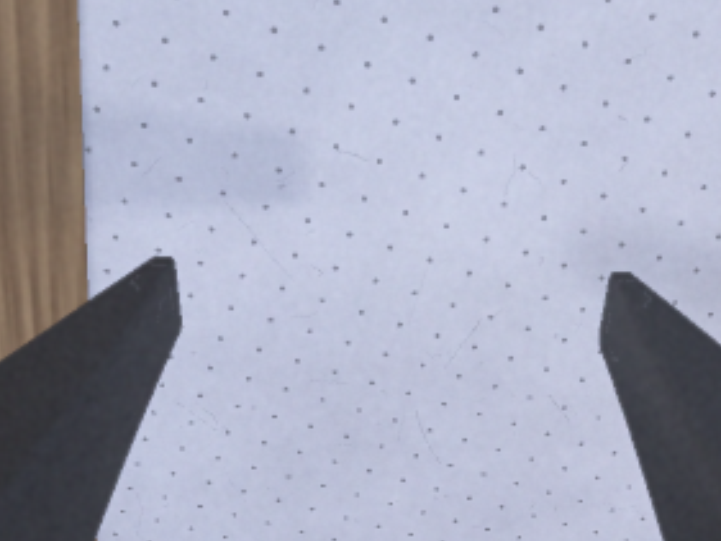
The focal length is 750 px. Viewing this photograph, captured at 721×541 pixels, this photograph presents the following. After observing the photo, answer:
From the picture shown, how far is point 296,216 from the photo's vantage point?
0.558 feet

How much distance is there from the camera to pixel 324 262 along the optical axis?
0.177 meters

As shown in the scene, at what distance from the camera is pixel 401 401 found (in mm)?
200

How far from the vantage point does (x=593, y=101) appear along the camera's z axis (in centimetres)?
15.0

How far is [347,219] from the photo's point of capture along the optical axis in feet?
0.557

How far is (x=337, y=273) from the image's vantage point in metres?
0.178

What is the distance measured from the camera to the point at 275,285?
18.1 centimetres
